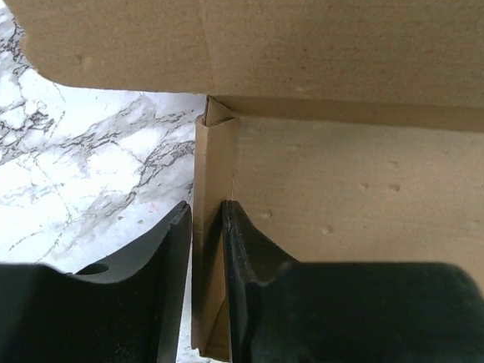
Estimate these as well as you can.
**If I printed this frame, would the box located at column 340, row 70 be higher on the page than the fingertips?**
yes

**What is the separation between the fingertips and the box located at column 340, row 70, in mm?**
87mm

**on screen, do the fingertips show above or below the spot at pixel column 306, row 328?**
above

